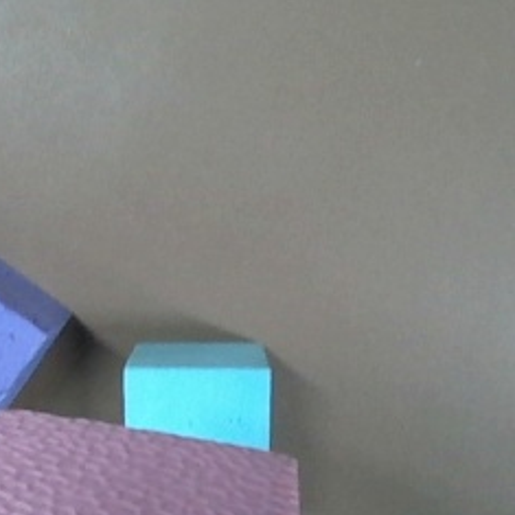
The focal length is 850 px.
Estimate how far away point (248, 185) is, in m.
0.39
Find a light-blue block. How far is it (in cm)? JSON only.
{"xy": [207, 391], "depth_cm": 34.2}
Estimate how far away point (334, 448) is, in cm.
40.6
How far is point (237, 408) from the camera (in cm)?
34.3
